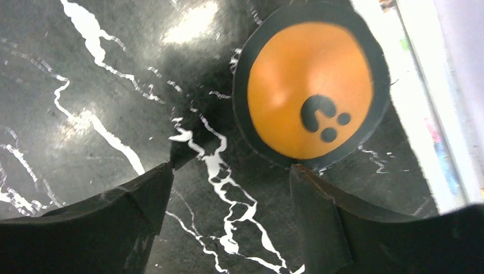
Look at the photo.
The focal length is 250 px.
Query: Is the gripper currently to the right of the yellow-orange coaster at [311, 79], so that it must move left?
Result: nope
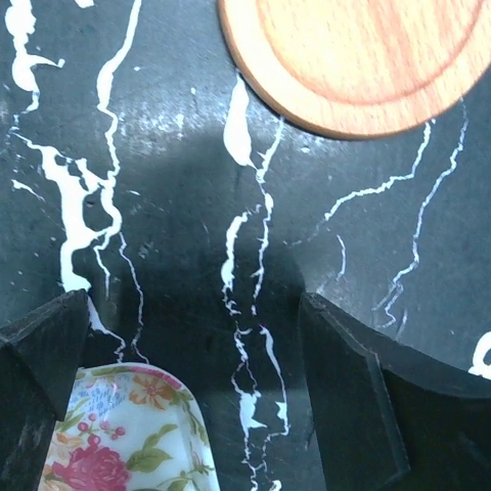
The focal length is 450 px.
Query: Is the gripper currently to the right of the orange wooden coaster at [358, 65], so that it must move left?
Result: nope
